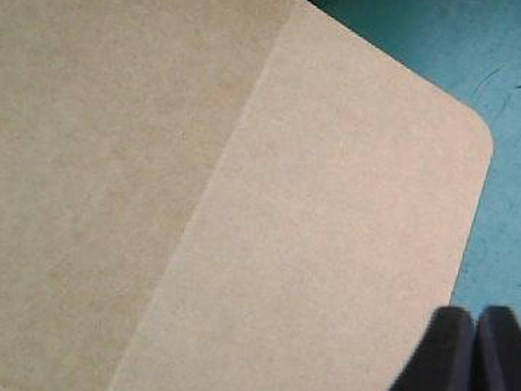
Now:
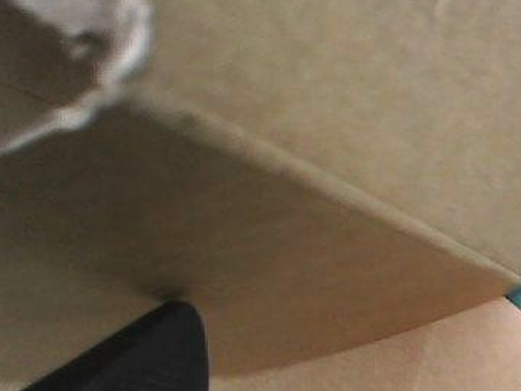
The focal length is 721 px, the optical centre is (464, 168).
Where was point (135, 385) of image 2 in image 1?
on the gripper
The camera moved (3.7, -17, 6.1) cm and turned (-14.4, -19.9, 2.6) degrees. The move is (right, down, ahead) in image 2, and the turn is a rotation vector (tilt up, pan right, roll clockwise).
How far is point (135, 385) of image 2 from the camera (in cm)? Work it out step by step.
In image 1: it moves with the camera, so can't triangulate
Depth by eye ~ 9.8 cm
